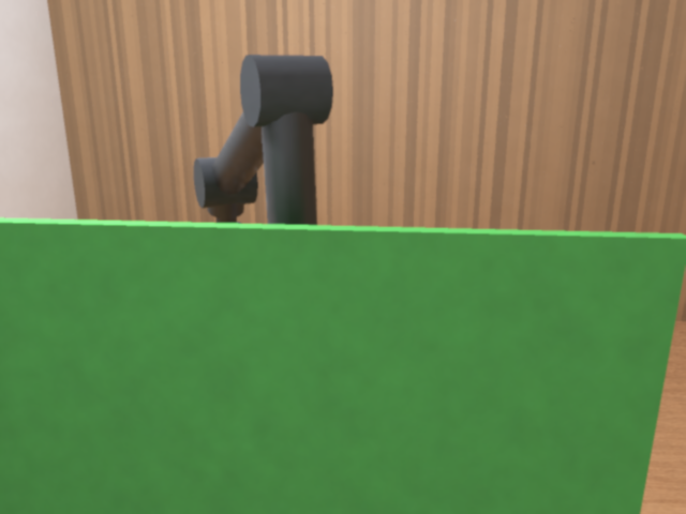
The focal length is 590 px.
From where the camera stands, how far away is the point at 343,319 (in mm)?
708

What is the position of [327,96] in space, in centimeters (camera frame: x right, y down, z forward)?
(-2.3, -23.7, 86.8)

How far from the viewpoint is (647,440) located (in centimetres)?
71.7

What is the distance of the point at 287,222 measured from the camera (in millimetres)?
897

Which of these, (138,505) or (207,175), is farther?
(207,175)

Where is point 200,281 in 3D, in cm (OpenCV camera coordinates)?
(-17.2, 2.9, 71.1)

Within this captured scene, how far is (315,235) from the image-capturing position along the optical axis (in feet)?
2.23

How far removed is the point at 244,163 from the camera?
106.0 centimetres

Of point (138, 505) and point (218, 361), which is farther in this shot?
point (138, 505)

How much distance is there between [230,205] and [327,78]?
0.46 metres

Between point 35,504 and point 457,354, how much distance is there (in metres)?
0.64

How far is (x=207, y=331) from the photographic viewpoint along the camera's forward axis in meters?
0.73

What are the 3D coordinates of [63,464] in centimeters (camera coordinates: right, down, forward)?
(-38.6, 28.7, 81.3)

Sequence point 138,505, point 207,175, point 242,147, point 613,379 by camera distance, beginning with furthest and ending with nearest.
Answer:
1. point 207,175
2. point 242,147
3. point 138,505
4. point 613,379

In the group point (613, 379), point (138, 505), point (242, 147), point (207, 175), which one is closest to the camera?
point (613, 379)

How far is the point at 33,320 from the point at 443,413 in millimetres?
532

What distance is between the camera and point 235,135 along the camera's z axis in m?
1.01

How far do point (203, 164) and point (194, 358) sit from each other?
558 mm

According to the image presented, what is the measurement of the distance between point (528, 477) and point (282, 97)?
0.61 meters

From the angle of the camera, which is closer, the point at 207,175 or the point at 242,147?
the point at 242,147

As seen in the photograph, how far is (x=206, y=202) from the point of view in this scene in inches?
47.50

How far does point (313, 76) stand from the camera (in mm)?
853

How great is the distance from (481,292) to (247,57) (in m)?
0.48
